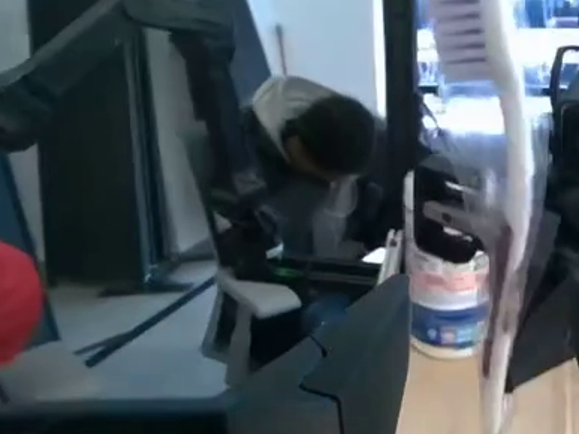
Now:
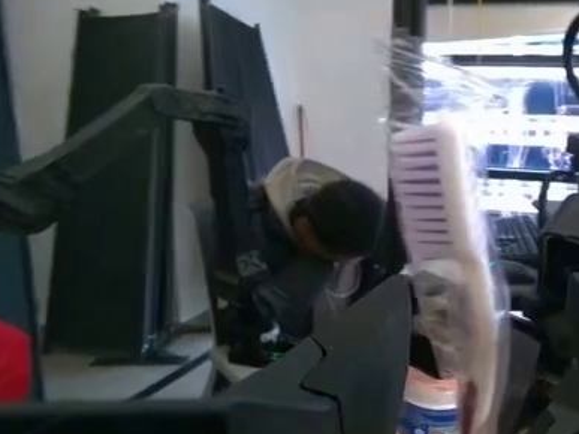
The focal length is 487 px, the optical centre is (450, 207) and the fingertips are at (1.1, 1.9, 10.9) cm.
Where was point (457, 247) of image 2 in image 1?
[496, 68]
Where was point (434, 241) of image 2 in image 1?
[471, 59]
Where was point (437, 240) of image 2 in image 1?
[475, 57]
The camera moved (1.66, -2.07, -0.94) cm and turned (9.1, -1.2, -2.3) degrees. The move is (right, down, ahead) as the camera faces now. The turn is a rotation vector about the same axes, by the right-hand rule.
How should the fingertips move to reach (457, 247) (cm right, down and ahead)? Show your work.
In image 1: (496, 68)
Lens distortion: small
With the camera's turn undone = (496, 68) rotated by (-9.1, 1.2, 2.3) degrees = (509, 151)
Shift in y = 151 - 247 = -96 px
Pixels from centre = 151 - 207 = -56 px
Depth = (focal length * move down - pixels from centre * move ahead) / shift = (487 * (-2.07) - (-56) * (-0.94)) / (-96) = (-1008.09 - 52.64) / (-96) = -1060.73 / (-96) = 11.0 cm
Right of the camera = (x - centre x) * depth / focal length = (457 - 450) * 11.0 / 487 = 0.2 cm
Down from the camera = (y - centre y) * depth / focal length = (247 - 207) * 11.0 / 487 = 0.9 cm
Offset = (right, down, depth) - fingertips = (0.2, 0.9, 11.0) - (1.1, 1.9, 10.9) = (-0.9, -1.0, 0.1) cm
Would the fingertips close on that exact spot? yes
